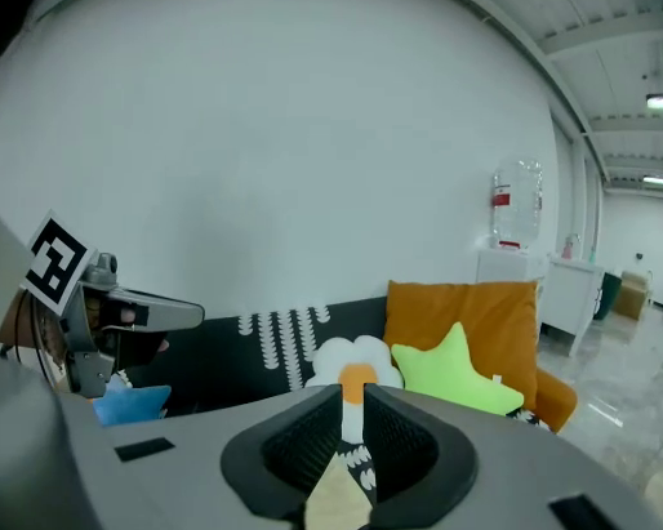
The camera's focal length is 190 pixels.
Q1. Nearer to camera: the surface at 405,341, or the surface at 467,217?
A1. The surface at 405,341.

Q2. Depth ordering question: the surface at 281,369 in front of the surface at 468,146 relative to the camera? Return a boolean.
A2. True

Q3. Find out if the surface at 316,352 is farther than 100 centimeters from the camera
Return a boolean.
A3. False

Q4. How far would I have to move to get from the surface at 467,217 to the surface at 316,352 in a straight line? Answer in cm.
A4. ~89.7 centimeters.

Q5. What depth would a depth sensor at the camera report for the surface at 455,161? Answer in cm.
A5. ~74.9 centimeters.

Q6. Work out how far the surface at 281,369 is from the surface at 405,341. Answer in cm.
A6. ~41.7 centimeters.

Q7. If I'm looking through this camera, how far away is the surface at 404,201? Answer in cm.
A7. ~71.9 centimeters.

